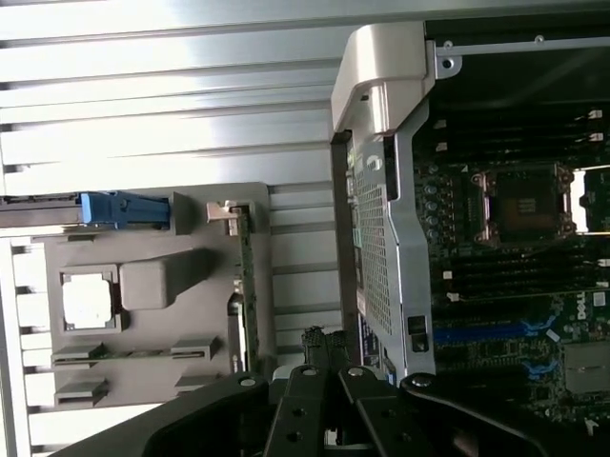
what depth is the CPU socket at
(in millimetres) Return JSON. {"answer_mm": 350}
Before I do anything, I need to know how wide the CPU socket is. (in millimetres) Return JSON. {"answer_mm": 84}
